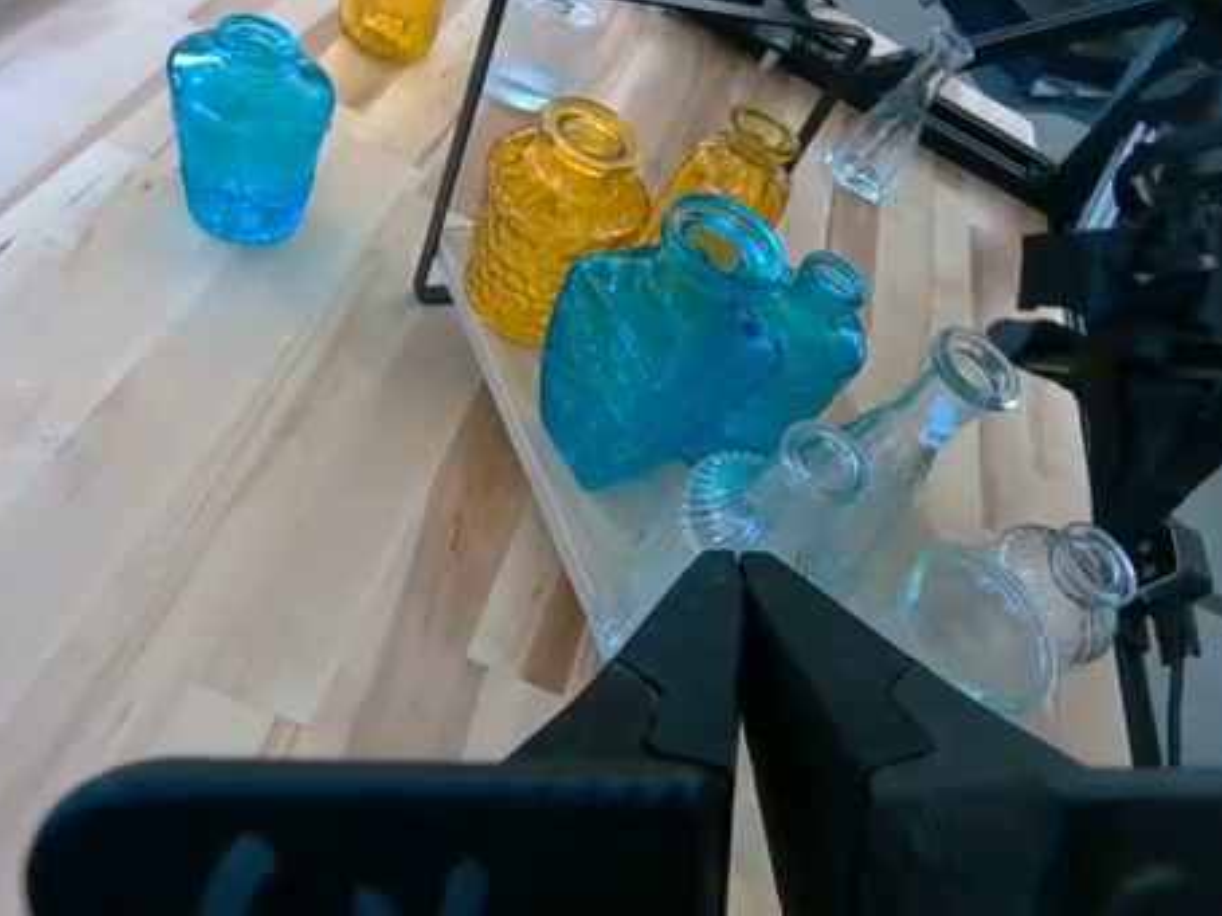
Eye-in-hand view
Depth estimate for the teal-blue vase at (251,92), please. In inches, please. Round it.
I'd say 15 in.
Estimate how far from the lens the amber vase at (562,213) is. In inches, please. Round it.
Roughly 14 in.
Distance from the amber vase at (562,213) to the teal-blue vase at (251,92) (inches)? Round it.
About 6 in apart.
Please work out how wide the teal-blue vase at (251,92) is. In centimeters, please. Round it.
Somewhere near 7 cm.
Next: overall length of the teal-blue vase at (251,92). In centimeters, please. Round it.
I'd guess 10 cm.
